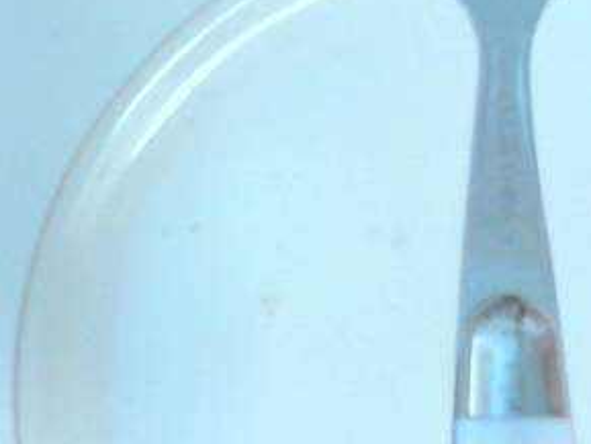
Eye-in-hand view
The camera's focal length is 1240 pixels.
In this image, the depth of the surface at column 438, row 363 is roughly two hundred twenty-five millimetres.
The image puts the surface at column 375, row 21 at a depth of two hundred thirty-one millimetres.
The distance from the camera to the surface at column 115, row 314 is two hundred twenty-three millimetres.
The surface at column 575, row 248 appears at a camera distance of two hundred twenty-nine millimetres.
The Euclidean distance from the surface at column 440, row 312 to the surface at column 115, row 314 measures fifty-nine millimetres.
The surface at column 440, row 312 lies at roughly two hundred twenty-five millimetres from the camera.
